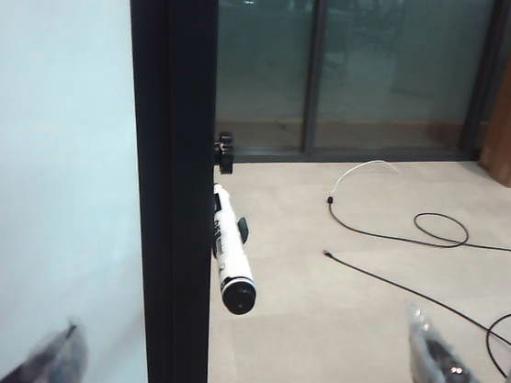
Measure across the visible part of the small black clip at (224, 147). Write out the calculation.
True span ≈ 2.1 cm
Edges: (224, 132), (224, 174)
Apparent span = 174 − 132 = 42 px
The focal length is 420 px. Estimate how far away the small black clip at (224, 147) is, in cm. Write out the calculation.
Distance from the camera = focal length × true span / apparent span = 420 × 2.1 / 42 = 21.0 cm
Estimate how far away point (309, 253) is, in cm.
165.3
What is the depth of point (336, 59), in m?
2.290
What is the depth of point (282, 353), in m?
1.191
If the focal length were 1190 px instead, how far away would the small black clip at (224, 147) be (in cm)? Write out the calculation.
Distance from the camera = focal length × true span / apparent span = 1190 × 2.1 / 42 = 59.5 cm
